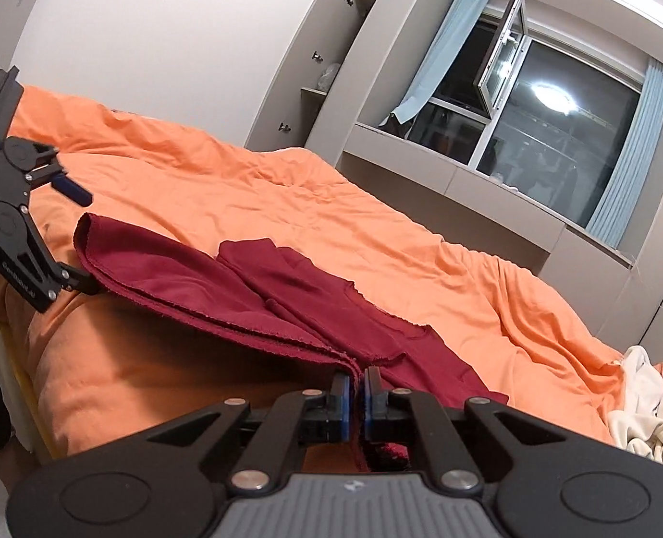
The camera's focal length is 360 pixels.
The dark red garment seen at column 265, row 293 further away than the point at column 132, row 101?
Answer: No.
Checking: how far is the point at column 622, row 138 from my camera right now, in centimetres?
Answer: 195.5
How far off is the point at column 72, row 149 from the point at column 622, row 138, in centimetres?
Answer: 322.6
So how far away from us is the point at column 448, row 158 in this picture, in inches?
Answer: 74.8
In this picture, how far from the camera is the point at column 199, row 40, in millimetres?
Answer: 1507
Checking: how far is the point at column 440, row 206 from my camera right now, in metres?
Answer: 2.019
